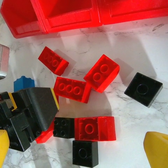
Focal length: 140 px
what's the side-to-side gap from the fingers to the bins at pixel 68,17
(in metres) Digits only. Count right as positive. -0.014
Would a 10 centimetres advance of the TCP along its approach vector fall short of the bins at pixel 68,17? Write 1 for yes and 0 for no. 1
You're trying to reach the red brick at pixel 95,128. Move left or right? right
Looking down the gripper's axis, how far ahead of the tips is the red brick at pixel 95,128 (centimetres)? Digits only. 7.7
